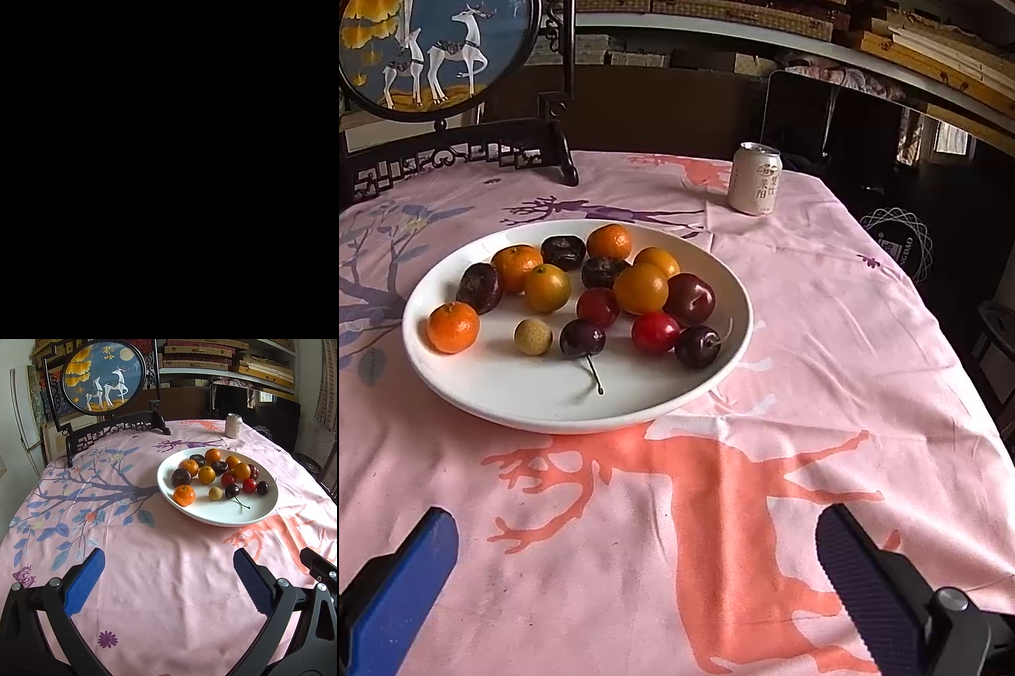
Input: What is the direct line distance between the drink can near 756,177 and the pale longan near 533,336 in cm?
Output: 37.7 cm
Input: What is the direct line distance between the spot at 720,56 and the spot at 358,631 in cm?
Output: 144.9 cm
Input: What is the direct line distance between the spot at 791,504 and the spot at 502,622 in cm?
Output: 16.5 cm
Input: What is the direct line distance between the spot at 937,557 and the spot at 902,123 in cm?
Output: 134.7 cm
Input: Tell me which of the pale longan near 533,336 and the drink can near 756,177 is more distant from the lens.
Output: The drink can, I'd say.
